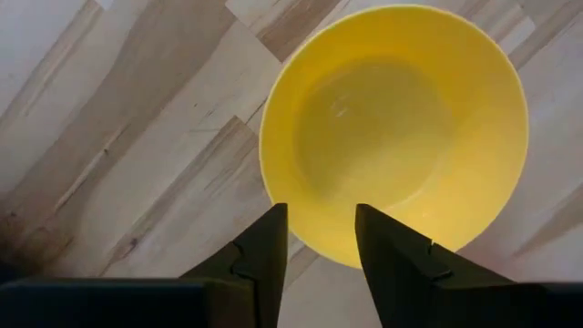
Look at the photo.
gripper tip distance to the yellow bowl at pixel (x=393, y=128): 3.8 inches
